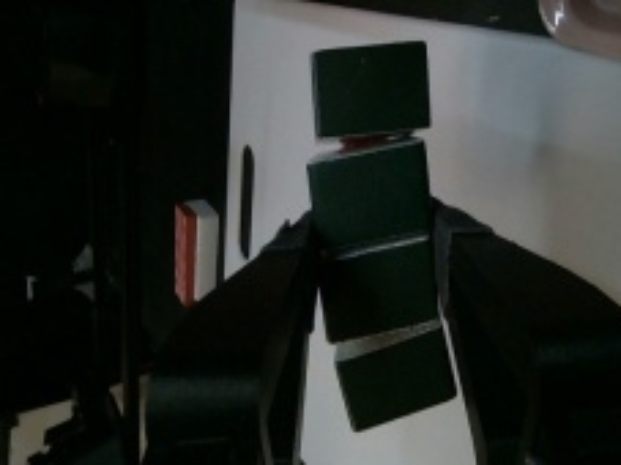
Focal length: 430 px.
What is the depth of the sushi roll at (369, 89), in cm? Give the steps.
Physical size ≈ 3.5 cm
Edge pixels: (312, 94), (427, 85)
Apparent size = √((427 - 312)² + (94 - 85)²) = 115 px
Distance = focal length · physical size / apparent size = 430 · 3.5 / 115 = 13.1 cm
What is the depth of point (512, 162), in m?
0.210
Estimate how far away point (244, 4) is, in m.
0.352
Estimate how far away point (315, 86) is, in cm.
12.9
